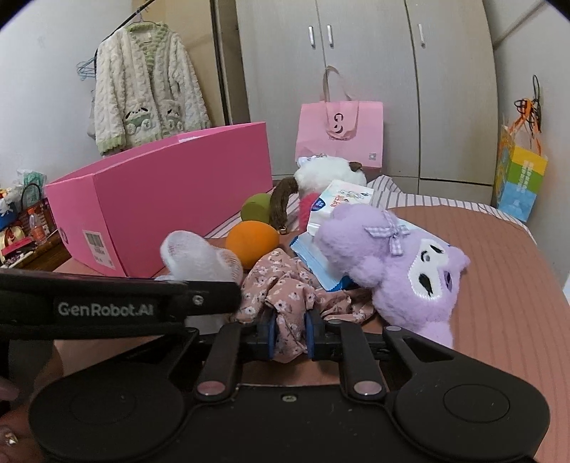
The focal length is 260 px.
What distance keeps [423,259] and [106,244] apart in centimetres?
24.6

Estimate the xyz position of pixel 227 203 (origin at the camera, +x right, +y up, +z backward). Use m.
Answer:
(-0.074, 0.059, -0.318)

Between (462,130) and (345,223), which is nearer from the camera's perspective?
(345,223)

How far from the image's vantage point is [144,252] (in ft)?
0.715

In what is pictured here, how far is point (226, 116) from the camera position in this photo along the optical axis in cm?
84.2

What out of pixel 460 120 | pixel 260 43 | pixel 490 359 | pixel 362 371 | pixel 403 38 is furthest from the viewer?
pixel 260 43

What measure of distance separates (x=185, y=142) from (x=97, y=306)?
214 mm

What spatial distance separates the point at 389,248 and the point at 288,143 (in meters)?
1.010

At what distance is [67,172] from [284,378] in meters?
1.673

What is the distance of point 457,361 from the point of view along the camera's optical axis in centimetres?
6.0

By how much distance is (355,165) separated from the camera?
28.1 centimetres

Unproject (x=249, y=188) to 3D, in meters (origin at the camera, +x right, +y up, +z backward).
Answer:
(-0.054, 0.088, -0.356)

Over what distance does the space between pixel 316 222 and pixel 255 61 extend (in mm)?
1053

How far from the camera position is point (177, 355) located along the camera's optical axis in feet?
0.233

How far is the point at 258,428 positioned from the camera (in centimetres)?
4.5

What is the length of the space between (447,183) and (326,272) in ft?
3.255

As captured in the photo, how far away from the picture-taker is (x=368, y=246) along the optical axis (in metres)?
0.140

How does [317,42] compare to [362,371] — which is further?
[317,42]

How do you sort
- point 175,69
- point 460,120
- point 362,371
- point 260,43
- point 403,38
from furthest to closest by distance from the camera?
1. point 175,69
2. point 260,43
3. point 460,120
4. point 403,38
5. point 362,371

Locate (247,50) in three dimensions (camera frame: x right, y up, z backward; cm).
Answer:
(-17.2, 85.2, -87.6)

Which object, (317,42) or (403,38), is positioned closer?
(403,38)

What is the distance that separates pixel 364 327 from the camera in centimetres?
15.0

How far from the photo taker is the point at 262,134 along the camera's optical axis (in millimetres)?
362
